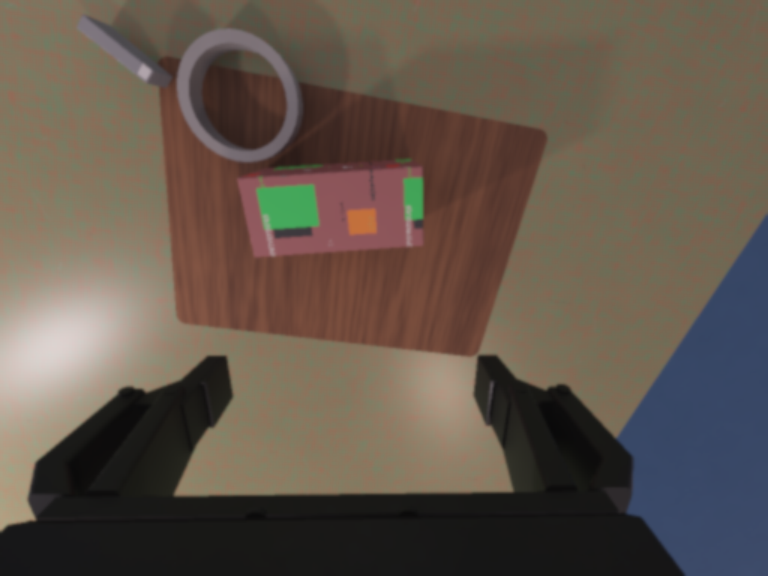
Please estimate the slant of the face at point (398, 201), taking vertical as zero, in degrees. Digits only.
90
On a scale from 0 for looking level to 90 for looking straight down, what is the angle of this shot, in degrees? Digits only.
66
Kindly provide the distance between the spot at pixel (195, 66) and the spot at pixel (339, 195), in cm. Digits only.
15.4
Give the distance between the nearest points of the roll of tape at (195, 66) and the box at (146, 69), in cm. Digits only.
1.5
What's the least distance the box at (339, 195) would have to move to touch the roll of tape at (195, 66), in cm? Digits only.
0.8
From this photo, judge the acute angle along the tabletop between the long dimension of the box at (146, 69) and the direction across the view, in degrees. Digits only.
41
